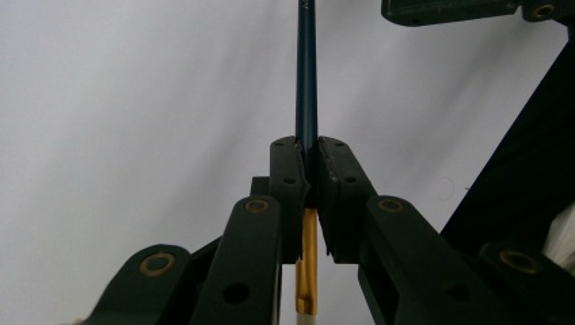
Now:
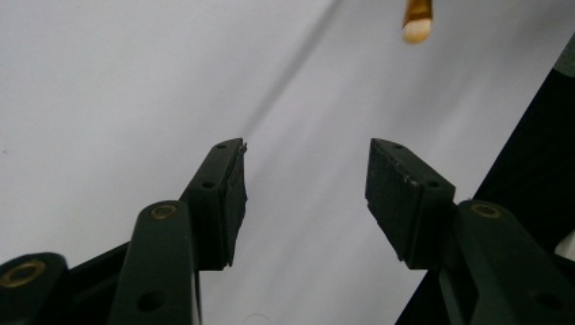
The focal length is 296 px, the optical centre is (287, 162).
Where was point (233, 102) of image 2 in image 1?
[193, 88]
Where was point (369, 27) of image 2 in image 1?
out of view
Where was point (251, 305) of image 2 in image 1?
hidden
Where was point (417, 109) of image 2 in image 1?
[411, 86]
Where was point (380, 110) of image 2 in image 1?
[368, 90]
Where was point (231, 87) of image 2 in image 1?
[188, 69]
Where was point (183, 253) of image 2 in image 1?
on the gripper
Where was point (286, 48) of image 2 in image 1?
[253, 15]
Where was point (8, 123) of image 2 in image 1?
out of view
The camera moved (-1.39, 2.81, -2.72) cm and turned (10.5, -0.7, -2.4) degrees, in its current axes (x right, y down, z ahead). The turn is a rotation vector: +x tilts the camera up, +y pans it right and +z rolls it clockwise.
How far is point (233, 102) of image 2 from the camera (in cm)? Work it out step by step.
Match in image 1: (193, 88)
Lens distortion: small
Without the rotation = (193, 88) rotated by (-10.5, 0.7, 2.4) degrees = (202, 140)
Parallax in y = 140 - 102 = 38 px
Pixels from centre = 140 - 162 = -22 px
Depth = (focal length * move down - pixels from centre * move ahead) / parallax = (296 * 2.81 - (-22) * (-2.72)) / 38 = (831.76 - 59.84) / 38 = 771.92 / 38 = 20.3 cm
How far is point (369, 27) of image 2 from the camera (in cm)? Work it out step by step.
Match in image 1: out of view, so can't triangulate
Depth by eye ~ 21.3 cm
